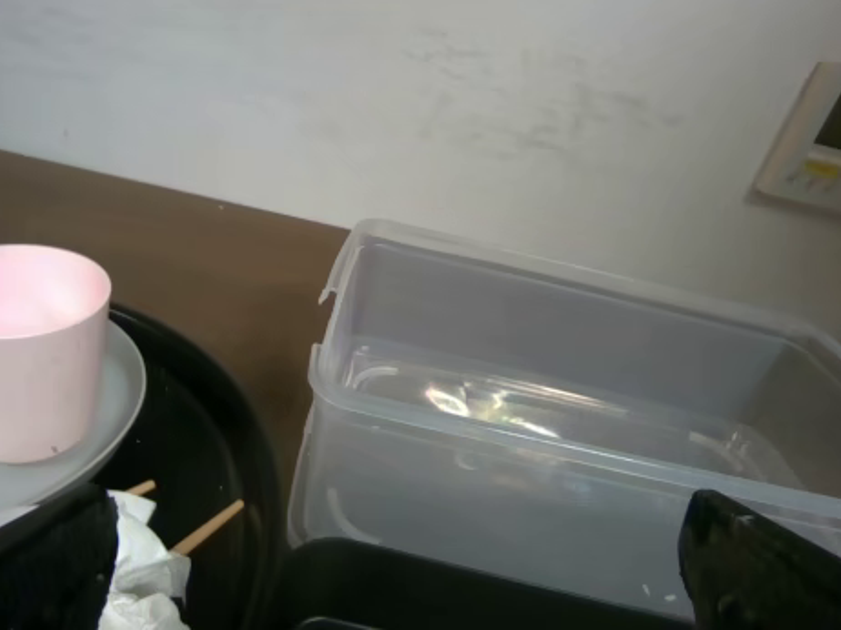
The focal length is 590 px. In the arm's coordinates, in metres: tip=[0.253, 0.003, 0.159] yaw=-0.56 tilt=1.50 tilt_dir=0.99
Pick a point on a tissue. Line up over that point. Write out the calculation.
Tissue: at (146, 558)
Spot straight below the gripper: below the picture
Offset right in the picture: about -0.065 m
Offset up in the picture: about 0.072 m
Picture right, in the arm's axes = (cos(yaw), sin(yaw)) = (cos(-0.56), sin(-0.56)) = (0.847, -0.531)
Picture up, in the arm's axes = (-sin(yaw), cos(yaw)) = (0.531, 0.847)
Move = offset right * picture right + offset up * picture up = -0.065 * (0.847, -0.531) + 0.072 * (0.531, 0.847) = (-0.017, 0.095) m
Target = tip + move = (0.253, 0.003) + (-0.017, 0.095) = (0.236, 0.098) m
Distance to move = sqrt((-0.017)^2 + 0.095^2) = 0.097 m
Lined up before moving (within 0.02 m)? 0.097 >= 0.02, so no
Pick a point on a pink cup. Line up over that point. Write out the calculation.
Pink cup: at (10, 339)
Spot straight below the gripper: below the picture
Offset right in the picture: about -0.141 m
Offset up in the picture: about 0.131 m
Picture right, in the arm's axes = (cos(yaw), sin(yaw)) = (cos(-0.56), sin(-0.56)) = (0.847, -0.531)
Picture up, in the arm's axes = (-sin(yaw), cos(yaw)) = (0.531, 0.847)
Move = offset right * picture right + offset up * picture up = -0.141 * (0.847, -0.531) + 0.131 * (0.531, 0.847) = (-0.050, 0.186) m
Target = tip + move = (0.253, 0.003) + (-0.050, 0.186) = (0.203, 0.189) m
Distance to move = sqrt((-0.050)^2 + 0.186^2) = 0.193 m
Lined up before moving (within 0.02 m)? 0.193 >= 0.02, so no
